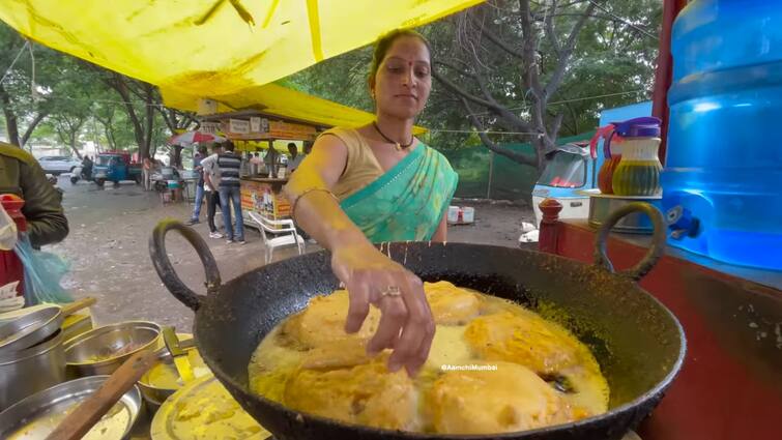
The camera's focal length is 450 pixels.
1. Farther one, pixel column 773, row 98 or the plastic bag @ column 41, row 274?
the plastic bag @ column 41, row 274
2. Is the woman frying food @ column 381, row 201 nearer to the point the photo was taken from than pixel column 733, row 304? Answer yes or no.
no
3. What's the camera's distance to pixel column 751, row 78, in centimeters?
85.5 centimeters
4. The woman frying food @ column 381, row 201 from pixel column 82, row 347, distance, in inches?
33.7 inches
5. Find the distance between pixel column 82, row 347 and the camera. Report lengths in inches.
45.0 inches
